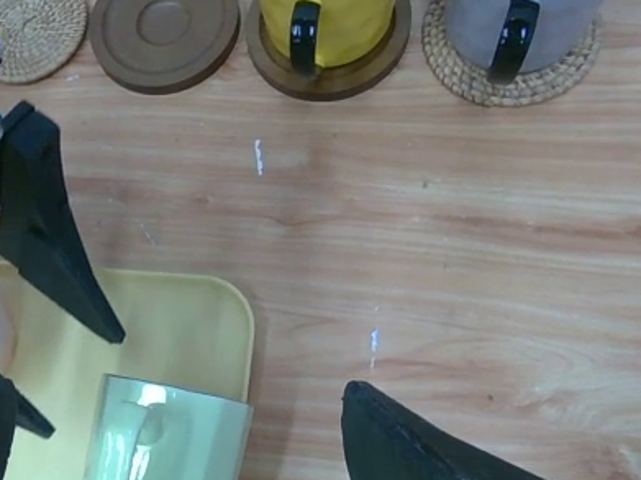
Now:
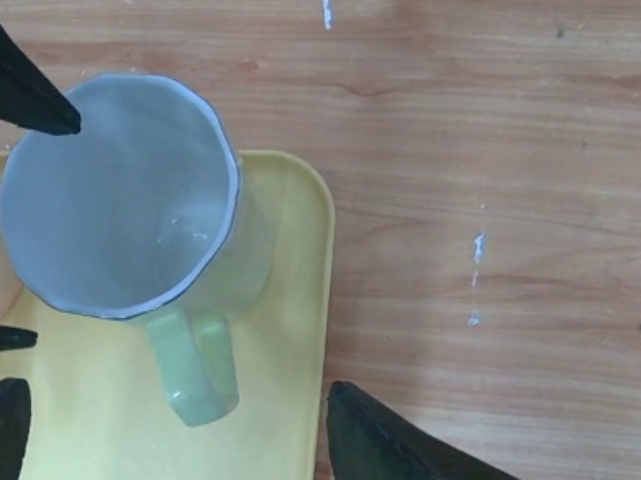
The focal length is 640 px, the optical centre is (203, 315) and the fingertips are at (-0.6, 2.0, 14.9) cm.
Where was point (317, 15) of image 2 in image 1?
[252, 164]
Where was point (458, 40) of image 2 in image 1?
[355, 186]
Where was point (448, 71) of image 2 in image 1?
[349, 209]
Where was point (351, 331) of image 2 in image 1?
[279, 404]
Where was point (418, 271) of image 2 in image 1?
[330, 357]
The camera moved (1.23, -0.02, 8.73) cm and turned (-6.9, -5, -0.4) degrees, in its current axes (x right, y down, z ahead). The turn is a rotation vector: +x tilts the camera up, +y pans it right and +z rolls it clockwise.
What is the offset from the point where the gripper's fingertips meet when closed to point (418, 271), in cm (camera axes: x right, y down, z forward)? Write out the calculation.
In image 1: (330, 357)
Lens distortion: small
Corrected for the turn = (330, 357) rotated by (6.9, 5, 0.4) degrees = (389, 281)
Parallax in x = 389 - 418 = -29 px
Pixels from centre = 389 - 203 = 186 px
Depth = (focal length * move right - pixels from centre * move ahead) / parallax = (640 * 1.23 - 186 * 8.73) / (-29) = (787.2 - 1623.78) / (-29) = -836.58 / (-29) = 28.8 cm
Right of the camera = (x - centre x) * depth / focal length = (418 - 203) * 28.8 / 640 = 9.7 cm
Down from the camera = (y - centre y) * depth / focal length = (271 - 315) * 28.8 / 640 = -2.0 cm
From the fingertips = (right, down, depth) - fingertips = (9.7, -2.0, 28.8) - (-0.6, 2.0, 14.9) = (10.3, -4.0, 13.9) cm
If I closed now, would that point be between the fingertips? no
